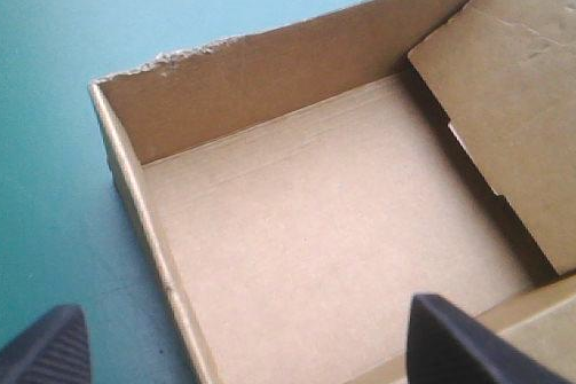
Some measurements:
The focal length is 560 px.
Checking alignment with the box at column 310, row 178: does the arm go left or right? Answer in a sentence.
The lateral correction needed for the box at column 310, row 178 is to the right.

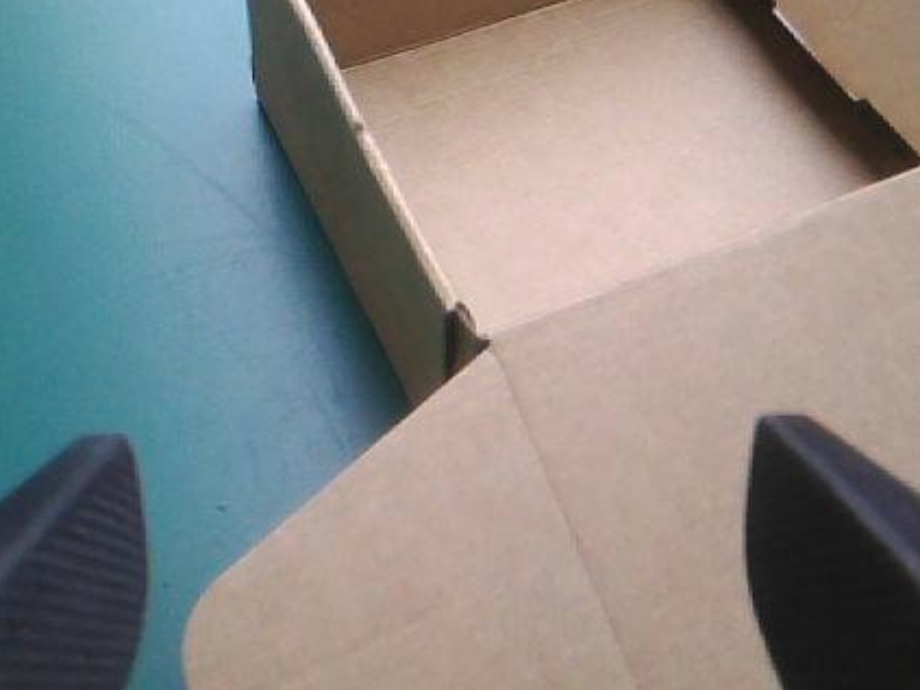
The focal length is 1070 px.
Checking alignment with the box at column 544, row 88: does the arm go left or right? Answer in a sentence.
The lateral correction needed for the box at column 544, row 88 is to the right.

